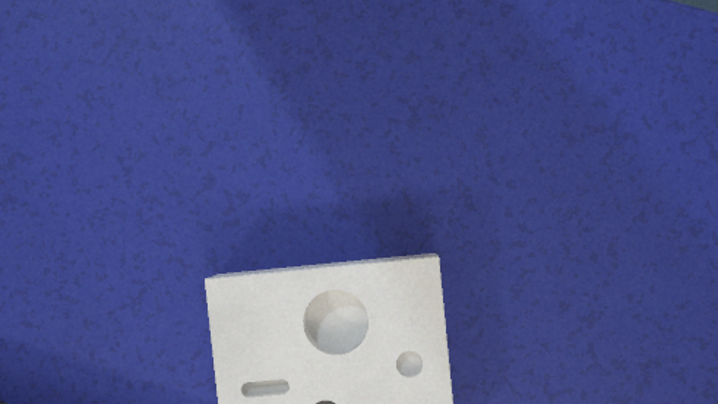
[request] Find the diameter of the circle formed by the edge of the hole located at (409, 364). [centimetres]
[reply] 1 centimetre
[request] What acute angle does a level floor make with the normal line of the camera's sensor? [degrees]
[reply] 87°
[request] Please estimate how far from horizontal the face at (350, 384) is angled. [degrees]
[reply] 0°
